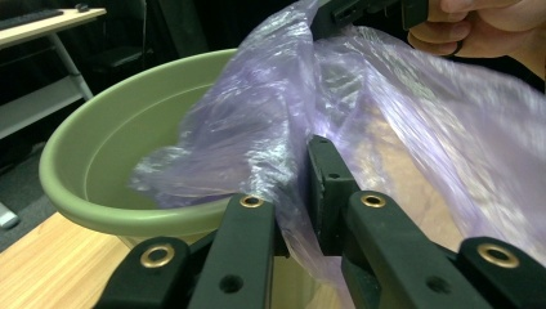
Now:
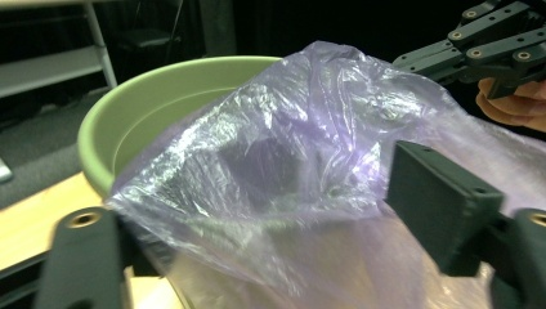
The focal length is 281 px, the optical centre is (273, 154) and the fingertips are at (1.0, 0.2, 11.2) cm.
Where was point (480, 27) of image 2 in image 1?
out of view
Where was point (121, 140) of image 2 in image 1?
[90, 163]
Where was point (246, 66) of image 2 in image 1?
[207, 63]
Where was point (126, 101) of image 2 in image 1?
[92, 119]
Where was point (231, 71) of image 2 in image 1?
[193, 71]
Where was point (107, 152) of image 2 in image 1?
[73, 175]
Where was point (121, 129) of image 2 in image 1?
[86, 150]
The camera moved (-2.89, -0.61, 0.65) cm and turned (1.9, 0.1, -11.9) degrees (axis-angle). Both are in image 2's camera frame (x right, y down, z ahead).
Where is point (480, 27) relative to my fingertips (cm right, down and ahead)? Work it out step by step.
Match in image 1: out of view, so can't triangulate
Depth: about 17.9 cm
Right of the camera: about 13.4 cm
Down from the camera: about -8.2 cm
From the fingertips = (right, down, depth) - fingertips = (13.4, -8.2, 17.9) - (1.0, 0.2, 11.2) = (12.4, -8.4, 6.7) cm
Would the fingertips close on that exact spot? no
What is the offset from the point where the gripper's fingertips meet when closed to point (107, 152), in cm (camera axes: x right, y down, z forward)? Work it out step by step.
Match in image 1: (73, 175)
Lens distortion: small
With the camera's turn undone = (73, 175) rotated by (-1.9, -0.1, 11.9) degrees = (71, 142)
Disparity in x = 71 - 107 = -36 px
Pixels from centre = 71 - 273 = -202 px
Depth = (focal length * move right - pixels from centre * move ahead) / disparity = (281 * (-2.89) - (-202) * 0.65) / (-36) = (-812.09 - (-131.3)) / (-36) = -680.79 / (-36) = 18.9 cm
Right of the camera = (x - centre x) * depth / focal length = (107 - 273) * 18.9 / 281 = -11.2 cm
Down from the camera = (y - centre y) * depth / focal length = (152 - 154) * 18.9 / 281 = -0.1 cm
From the fingertips = (right, down, depth) - fingertips = (-11.2, -0.1, 18.9) - (1.0, 0.2, 11.2) = (-12.2, -0.3, 7.7) cm
Would the fingertips close on that exact spot? no
